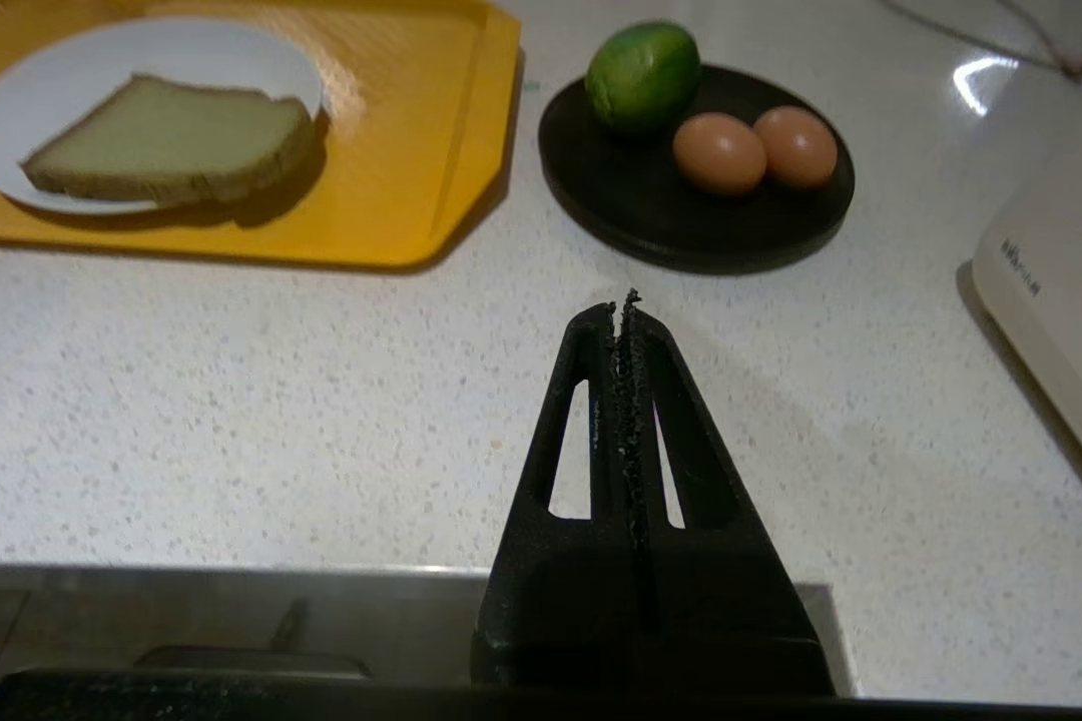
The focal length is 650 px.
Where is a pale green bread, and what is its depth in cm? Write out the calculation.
Location: (177, 143)
Edges: (62, 132), (308, 152)
Size in pixels = sqrt((308 - 62)**2 + (152 - 132)**2) = 247 px
Physical size ~ 14.1 cm
Distance from the camera = focal length * physical size / size in pixels = 650 * 14.1 / 247 = 37.1 cm
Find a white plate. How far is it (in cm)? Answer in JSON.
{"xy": [200, 51], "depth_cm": 44.5}
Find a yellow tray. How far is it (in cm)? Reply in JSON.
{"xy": [414, 58], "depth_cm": 47.8}
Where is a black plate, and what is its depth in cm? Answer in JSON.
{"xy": [623, 191], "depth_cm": 38.9}
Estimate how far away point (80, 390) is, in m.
0.306
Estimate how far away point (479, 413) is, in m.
0.312
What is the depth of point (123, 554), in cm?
26.2
